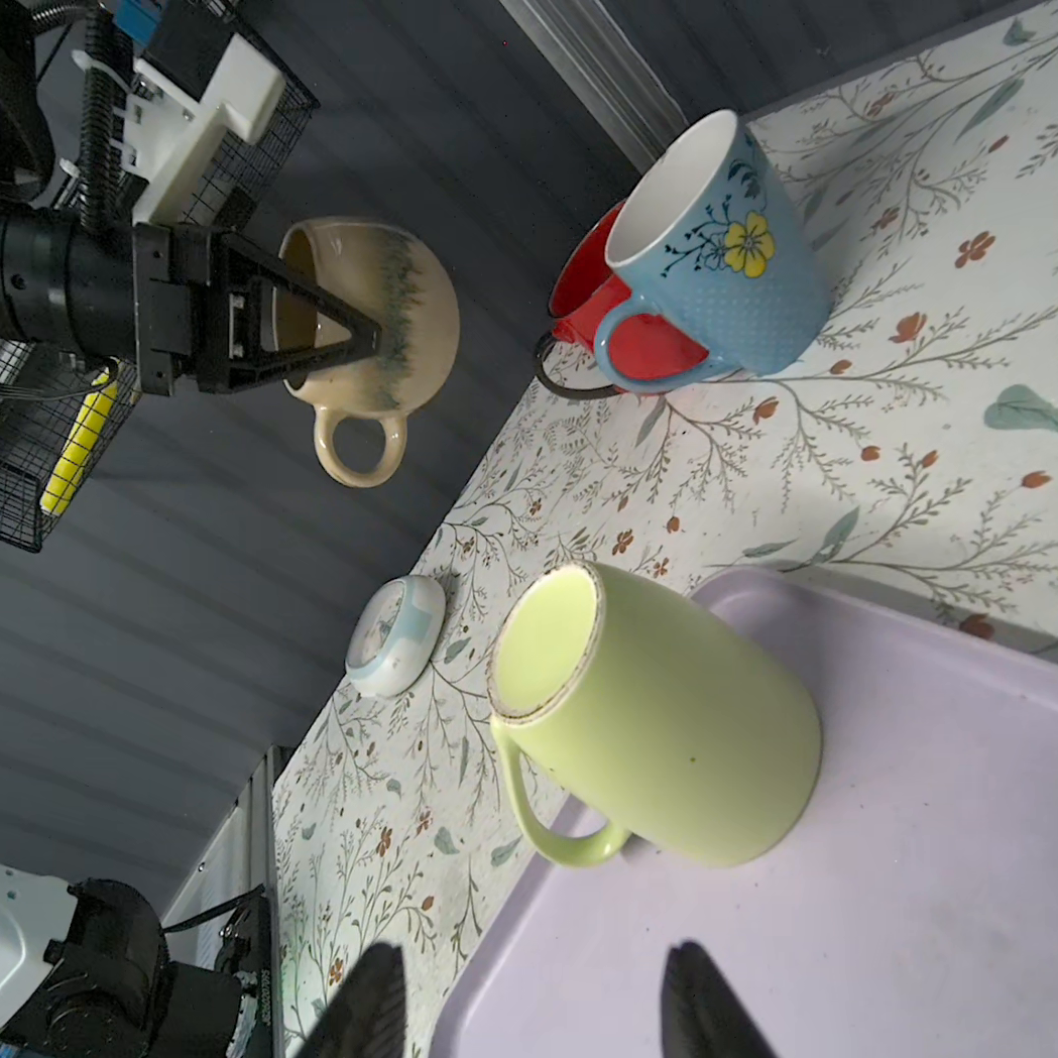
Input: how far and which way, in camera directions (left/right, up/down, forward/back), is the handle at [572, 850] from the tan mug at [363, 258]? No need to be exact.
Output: right 10 cm, then down 26 cm, then back 7 cm
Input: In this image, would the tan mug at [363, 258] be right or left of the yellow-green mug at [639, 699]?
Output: left
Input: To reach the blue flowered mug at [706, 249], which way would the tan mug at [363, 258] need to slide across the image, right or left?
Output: right
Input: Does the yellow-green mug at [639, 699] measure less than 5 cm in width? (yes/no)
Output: no
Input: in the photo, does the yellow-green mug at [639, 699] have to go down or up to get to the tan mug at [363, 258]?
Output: up
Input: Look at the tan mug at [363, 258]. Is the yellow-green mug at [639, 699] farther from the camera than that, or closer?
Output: closer
